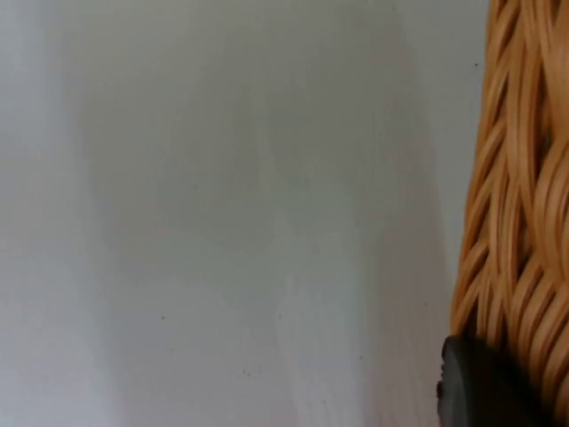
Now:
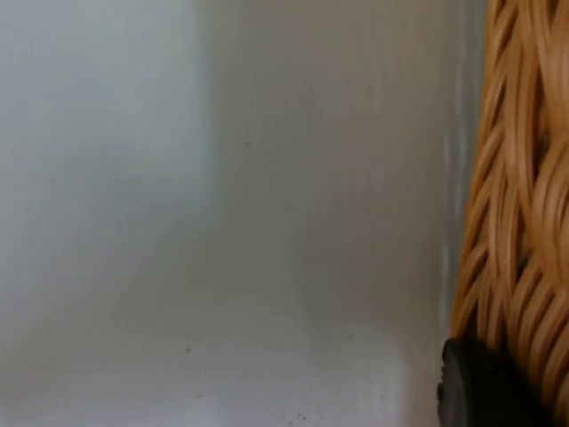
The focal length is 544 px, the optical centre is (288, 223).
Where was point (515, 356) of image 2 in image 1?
on the gripper
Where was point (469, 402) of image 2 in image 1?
on the gripper
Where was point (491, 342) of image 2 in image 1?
on the gripper
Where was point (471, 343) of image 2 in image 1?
on the gripper
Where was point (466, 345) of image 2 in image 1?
on the gripper
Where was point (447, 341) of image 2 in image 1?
on the gripper
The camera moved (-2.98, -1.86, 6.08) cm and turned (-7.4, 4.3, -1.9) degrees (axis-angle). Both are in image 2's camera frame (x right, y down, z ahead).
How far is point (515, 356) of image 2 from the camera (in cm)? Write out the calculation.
In image 1: it moves with the camera, so can't triangulate
Estimated depth ≈ 9.9 cm
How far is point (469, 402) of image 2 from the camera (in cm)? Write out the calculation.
In image 1: it moves with the camera, so can't triangulate
Estimated depth ≈ 9.2 cm
